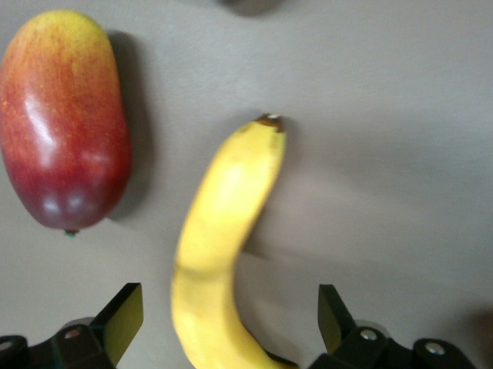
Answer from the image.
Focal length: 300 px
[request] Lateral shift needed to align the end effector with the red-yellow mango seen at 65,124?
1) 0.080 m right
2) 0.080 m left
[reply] 2
